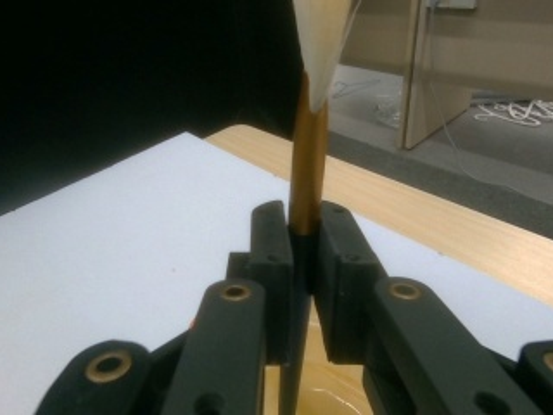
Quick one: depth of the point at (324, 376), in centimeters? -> approx. 22.7 cm
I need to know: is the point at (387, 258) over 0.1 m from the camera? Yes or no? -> yes
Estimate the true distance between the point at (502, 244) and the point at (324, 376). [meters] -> approx. 0.218 m
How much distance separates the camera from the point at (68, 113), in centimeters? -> approx. 64.4 cm
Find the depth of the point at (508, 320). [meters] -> approx. 0.259 m
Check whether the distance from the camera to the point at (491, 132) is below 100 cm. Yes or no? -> no
